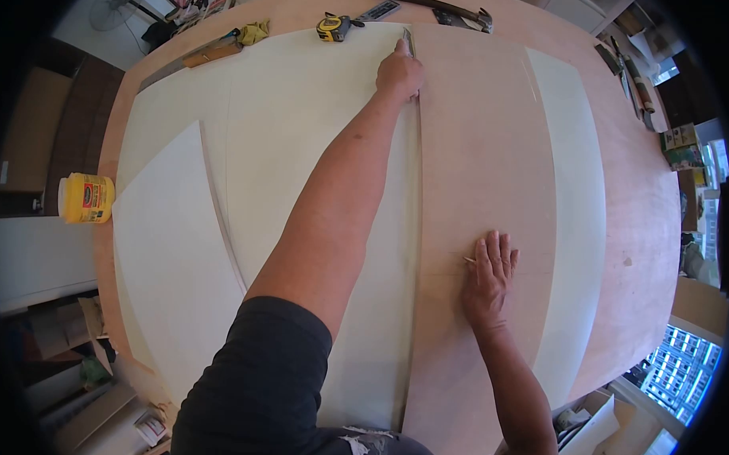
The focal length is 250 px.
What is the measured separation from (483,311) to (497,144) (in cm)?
29.7

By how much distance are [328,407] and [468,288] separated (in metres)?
0.383

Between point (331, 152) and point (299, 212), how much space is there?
0.258ft

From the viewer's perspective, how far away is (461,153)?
0.393 m

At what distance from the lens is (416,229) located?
409 mm

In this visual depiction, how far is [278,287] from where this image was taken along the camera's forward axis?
0.582ft

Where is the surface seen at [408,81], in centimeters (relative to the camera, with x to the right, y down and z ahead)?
(6.7, -22.4, 32.1)

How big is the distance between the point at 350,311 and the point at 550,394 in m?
0.567

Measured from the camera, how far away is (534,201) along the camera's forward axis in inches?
14.92

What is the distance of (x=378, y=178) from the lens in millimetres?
273

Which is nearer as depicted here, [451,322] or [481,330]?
[481,330]

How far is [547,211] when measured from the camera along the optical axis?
0.376 meters

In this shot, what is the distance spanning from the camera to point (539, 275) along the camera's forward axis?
0.375m

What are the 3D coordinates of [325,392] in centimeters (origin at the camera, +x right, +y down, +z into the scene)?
(-7.9, 33.6, 41.1)

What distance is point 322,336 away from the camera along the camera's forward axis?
0.580 feet

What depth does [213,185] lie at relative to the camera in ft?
1.457

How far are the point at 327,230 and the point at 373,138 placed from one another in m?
0.127

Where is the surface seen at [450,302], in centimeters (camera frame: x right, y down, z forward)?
(14.9, 12.9, 39.3)

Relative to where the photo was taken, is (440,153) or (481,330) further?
(440,153)

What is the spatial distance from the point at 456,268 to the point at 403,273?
0.092m
